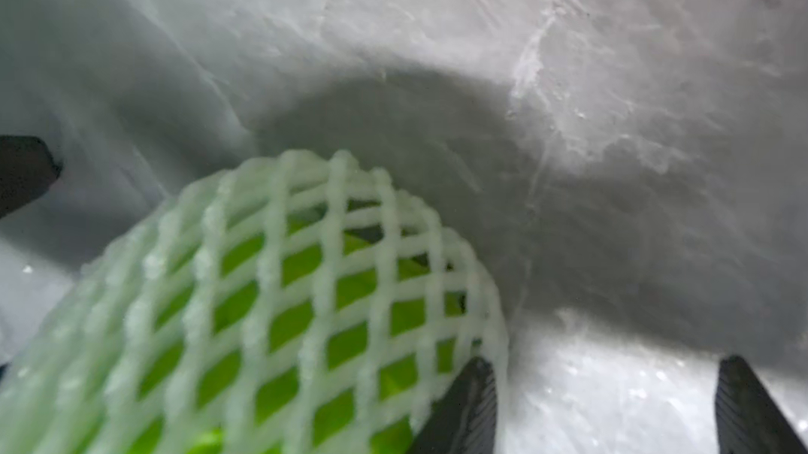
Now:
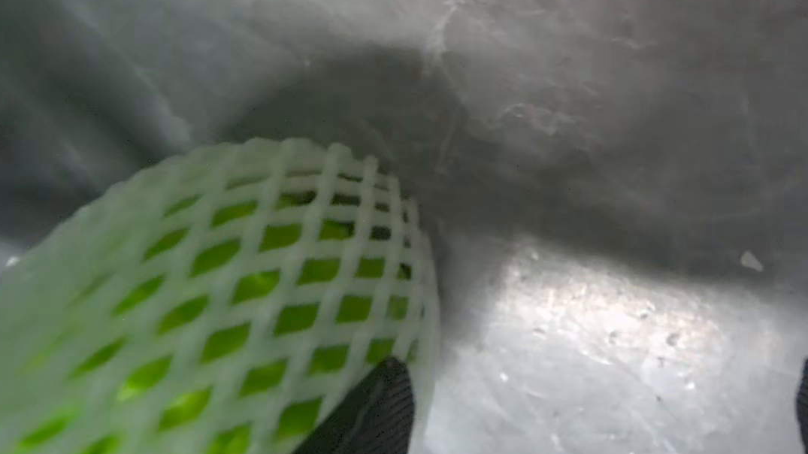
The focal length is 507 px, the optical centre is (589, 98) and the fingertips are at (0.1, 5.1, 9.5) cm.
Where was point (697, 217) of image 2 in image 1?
out of view
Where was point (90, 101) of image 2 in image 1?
[160, 112]
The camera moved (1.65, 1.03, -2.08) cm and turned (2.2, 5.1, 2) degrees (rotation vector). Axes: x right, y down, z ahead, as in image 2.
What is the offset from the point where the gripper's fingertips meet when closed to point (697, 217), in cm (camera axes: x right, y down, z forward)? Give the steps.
Match in image 1: out of view, so can't triangulate
Estimated depth ≈ 13.0 cm
Right of the camera ≈ 2.8 cm
Down from the camera ≈ 2.9 cm
Offset = (right, down, depth) - fingertips = (2.8, 2.9, 13.0) - (0.1, 5.1, 9.5) = (2.7, -2.2, 3.5) cm
Between the fingers? no
